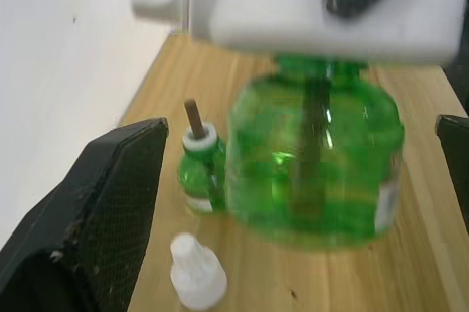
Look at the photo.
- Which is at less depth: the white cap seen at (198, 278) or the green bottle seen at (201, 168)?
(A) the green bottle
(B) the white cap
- B
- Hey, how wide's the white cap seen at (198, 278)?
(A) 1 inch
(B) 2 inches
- A
